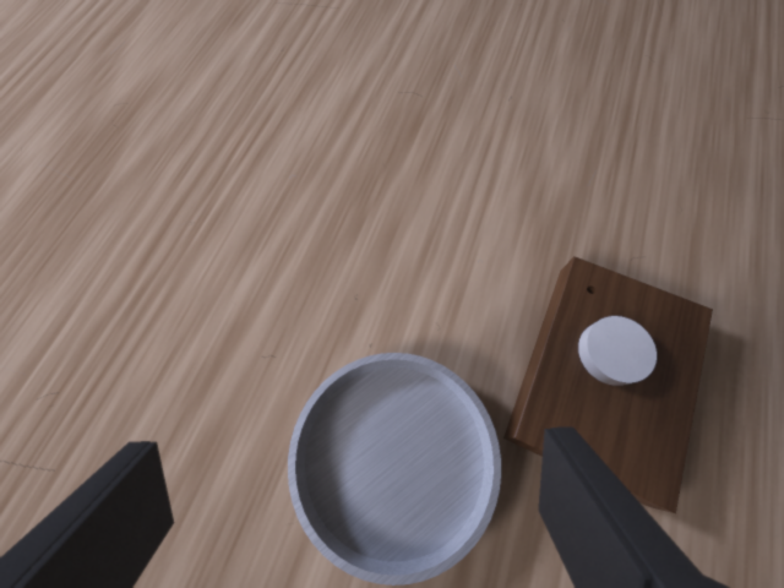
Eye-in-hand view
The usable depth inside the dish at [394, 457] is 14mm.
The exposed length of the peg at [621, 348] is 9mm.
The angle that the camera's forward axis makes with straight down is 21°.
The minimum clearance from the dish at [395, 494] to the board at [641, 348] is 8mm.
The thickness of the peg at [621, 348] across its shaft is 31mm.
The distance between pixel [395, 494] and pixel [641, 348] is 132mm.
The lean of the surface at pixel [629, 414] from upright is 90°.
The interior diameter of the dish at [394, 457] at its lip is 88mm.
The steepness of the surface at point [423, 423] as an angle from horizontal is 0°.
